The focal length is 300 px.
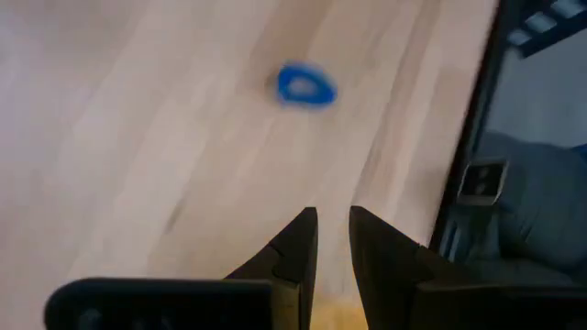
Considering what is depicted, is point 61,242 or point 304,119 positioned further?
point 304,119

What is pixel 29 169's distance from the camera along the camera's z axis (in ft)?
0.704

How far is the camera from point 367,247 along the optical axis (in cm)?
7.9

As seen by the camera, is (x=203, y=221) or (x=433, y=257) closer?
(x=433, y=257)

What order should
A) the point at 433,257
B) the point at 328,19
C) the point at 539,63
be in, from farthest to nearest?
the point at 539,63
the point at 328,19
the point at 433,257

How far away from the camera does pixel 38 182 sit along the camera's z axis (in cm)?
21.5

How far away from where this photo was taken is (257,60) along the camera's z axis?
272 mm

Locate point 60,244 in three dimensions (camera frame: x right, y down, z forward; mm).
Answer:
(-171, 55, 214)

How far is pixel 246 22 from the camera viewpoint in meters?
0.274

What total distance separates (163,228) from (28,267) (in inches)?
3.57

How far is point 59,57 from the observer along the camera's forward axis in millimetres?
229

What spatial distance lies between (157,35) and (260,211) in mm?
174

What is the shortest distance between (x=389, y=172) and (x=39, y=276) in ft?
0.969

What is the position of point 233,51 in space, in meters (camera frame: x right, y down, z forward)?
(-0.057, -0.105, 0.267)

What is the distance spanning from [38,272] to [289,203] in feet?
0.622

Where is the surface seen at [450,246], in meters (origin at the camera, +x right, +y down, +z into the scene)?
(0.154, 0.078, 0.294)

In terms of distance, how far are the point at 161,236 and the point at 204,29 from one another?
182 mm

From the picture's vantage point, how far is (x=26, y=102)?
0.720ft

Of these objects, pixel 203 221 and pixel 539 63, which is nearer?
pixel 203 221

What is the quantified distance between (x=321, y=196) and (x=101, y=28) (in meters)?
0.232

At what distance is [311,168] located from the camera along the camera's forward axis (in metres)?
0.272

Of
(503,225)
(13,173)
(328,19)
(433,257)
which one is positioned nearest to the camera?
(433,257)

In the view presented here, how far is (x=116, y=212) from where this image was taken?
0.742ft
